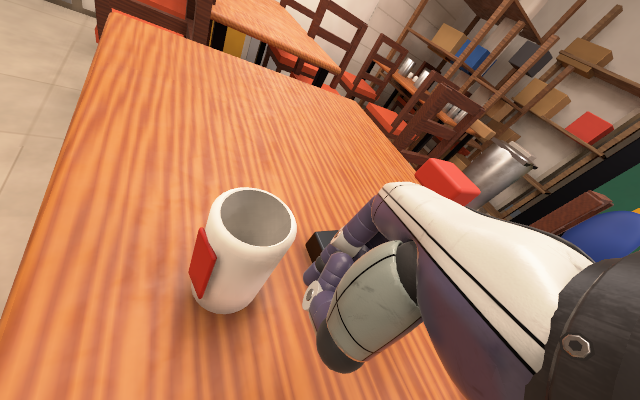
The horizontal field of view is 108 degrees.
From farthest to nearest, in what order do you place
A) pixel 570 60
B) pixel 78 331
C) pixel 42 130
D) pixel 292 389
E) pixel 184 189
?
pixel 570 60 > pixel 42 130 > pixel 184 189 > pixel 292 389 > pixel 78 331

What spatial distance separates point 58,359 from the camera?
0.166 meters

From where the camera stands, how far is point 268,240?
24.2cm

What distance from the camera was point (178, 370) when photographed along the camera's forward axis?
191 millimetres

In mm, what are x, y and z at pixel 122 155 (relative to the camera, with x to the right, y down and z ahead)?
(-253, -57, 300)

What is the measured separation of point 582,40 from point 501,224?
12.862 feet

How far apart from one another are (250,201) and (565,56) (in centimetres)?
387.1

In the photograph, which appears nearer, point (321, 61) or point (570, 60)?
point (321, 61)

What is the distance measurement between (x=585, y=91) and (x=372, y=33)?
2454mm

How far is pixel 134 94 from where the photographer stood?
386 mm

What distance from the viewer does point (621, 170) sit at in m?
2.128

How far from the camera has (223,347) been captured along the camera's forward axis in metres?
0.214

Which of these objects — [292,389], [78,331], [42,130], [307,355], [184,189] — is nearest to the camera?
[78,331]

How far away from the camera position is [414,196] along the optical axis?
0.323ft

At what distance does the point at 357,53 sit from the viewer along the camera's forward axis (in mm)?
2962

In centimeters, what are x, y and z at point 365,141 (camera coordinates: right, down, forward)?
(14.2, -18.3, 73.3)

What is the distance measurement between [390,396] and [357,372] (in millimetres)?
44

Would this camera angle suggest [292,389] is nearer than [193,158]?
Yes

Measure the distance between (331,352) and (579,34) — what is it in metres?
4.321

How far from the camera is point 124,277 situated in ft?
0.706

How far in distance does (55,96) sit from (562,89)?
4.538 metres

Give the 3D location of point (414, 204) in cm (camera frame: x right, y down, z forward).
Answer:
(3.7, 0.2, 9.3)

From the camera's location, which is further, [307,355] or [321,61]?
[321,61]
